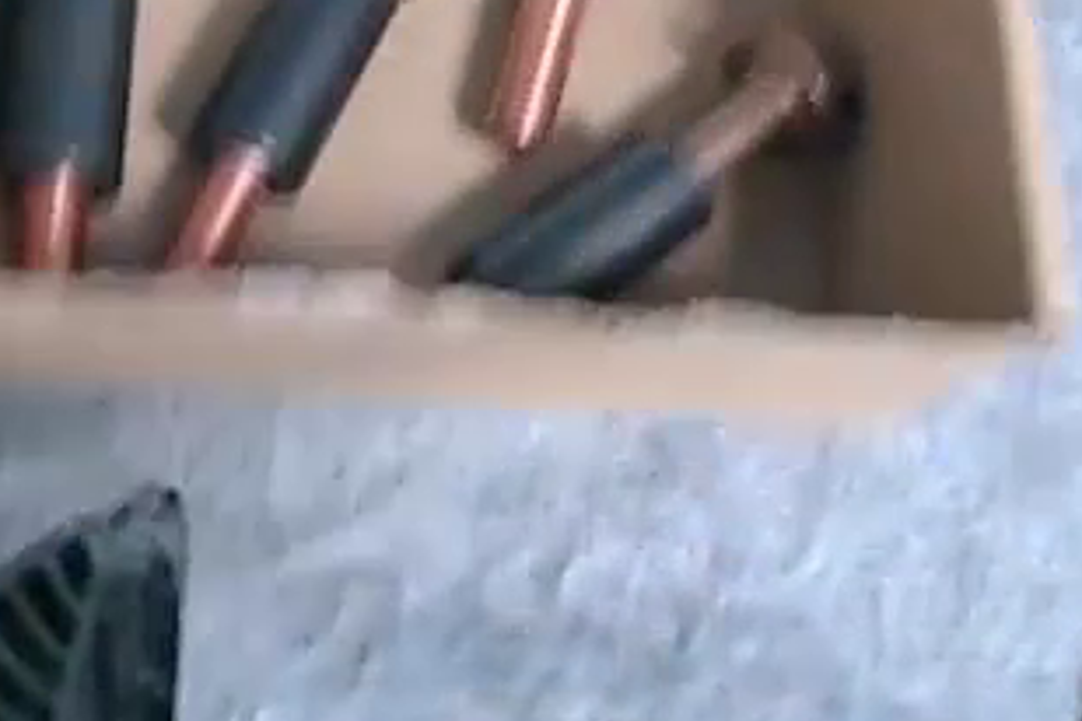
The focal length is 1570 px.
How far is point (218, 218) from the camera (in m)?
0.211
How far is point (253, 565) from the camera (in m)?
0.203
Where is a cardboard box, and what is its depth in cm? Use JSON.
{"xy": [383, 327], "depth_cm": 17.8}
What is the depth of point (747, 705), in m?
0.203
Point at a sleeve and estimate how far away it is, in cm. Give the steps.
Position in the image: (302, 64)
Edge pixels: (240, 41), (349, 98)
Span in pixels = sqrt((349 - 240)**2 + (98 - 41)**2) = 123 px
True span ~ 1.7 cm
Depth = focal length * true span / span in pixels = 1570 * 1.7 / 123 = 21.7 cm
